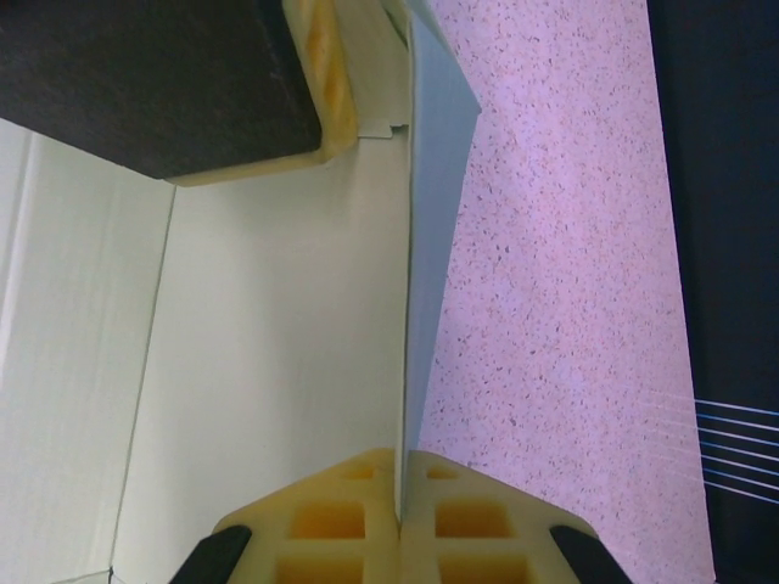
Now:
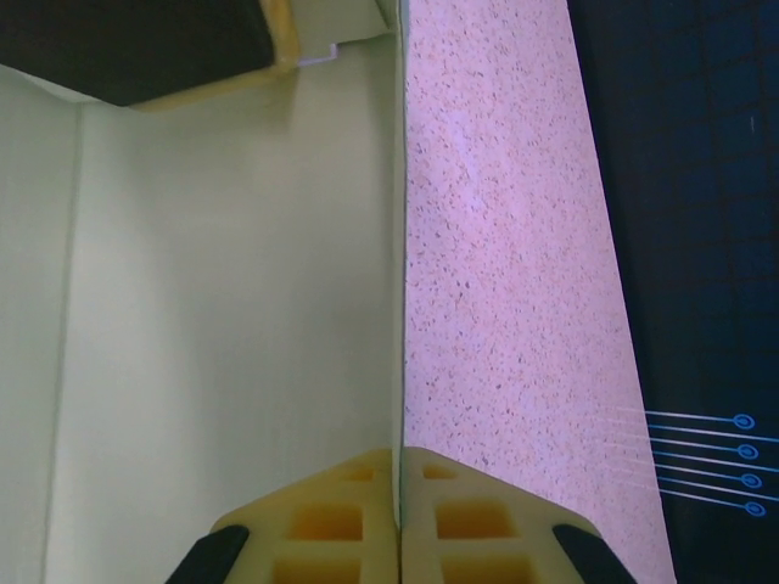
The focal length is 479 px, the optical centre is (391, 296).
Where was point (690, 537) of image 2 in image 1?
[735, 533]
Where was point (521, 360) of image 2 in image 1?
[559, 330]
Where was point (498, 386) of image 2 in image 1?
[532, 351]
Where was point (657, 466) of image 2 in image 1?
[704, 457]
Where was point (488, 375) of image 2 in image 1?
[522, 340]
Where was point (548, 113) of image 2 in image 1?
[609, 82]
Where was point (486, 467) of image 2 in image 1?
[512, 429]
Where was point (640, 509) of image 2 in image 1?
[680, 496]
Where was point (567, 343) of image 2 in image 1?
[611, 319]
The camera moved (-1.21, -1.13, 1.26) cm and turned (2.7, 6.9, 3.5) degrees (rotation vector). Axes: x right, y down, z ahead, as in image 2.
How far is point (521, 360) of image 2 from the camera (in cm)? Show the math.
In image 1: (559, 330)
Lens distortion: small
With the camera's turn undone = (559, 330) rotated by (-2.7, -6.9, -3.5) degrees = (499, 343)
Parallax in x = 499 - 521 = -22 px
Pixels from centre = 499 - 391 = 108 px
Depth = (focal length * move right - pixels from centre * move ahead) / parallax = (479 * (-1.21) - 108 * 1.26) / (-22) = (-579.59 - 136.08) / (-22) = -715.67 / (-22) = 32.5 cm
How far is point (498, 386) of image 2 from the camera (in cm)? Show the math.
In image 1: (532, 351)
Lens distortion: small
With the camera's turn undone = (532, 351) rotated by (-2.7, -6.9, -3.5) degrees = (476, 365)
Parallax in x = 476 - 498 = -22 px
Pixels from centre = 476 - 391 = 85 px
Depth = (focal length * move right - pixels from centre * move ahead) / parallax = (479 * (-1.21) - 85 * 1.26) / (-22) = (-579.59 - 107.1) / (-22) = -686.69 / (-22) = 31.2 cm
